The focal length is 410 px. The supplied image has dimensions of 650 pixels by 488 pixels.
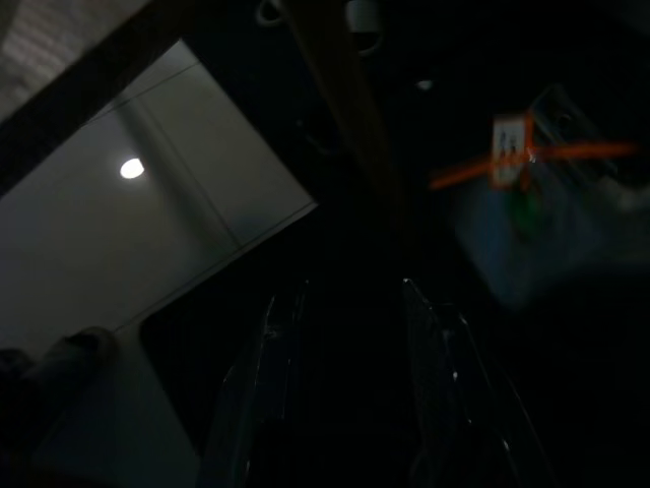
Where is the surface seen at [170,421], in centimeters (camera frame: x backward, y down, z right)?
(-78.0, 34.1, -30.6)

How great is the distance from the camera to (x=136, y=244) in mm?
929

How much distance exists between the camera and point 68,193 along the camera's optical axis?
994 mm

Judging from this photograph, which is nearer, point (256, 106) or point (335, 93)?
point (335, 93)

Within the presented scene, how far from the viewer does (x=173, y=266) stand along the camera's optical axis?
902mm

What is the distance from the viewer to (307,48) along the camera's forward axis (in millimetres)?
376

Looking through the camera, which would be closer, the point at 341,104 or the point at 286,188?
the point at 341,104

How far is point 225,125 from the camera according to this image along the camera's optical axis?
1.045m

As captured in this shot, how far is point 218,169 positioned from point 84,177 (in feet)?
1.130

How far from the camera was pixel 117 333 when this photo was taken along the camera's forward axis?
85.1cm

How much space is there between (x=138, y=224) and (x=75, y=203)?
0.181 m

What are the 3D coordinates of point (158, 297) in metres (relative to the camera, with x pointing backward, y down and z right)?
(-0.876, 0.115, -0.367)

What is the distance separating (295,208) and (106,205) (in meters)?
0.461

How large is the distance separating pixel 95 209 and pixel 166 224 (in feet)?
0.614

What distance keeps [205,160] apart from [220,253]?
0.258m

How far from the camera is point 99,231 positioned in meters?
0.948

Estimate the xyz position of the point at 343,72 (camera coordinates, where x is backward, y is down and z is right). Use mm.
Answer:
(-400, -168, 15)

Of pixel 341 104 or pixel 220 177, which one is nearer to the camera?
pixel 341 104

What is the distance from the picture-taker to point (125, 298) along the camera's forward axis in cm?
88.0

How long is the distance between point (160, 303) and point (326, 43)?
69.1 cm

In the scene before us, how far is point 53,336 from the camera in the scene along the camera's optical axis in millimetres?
856
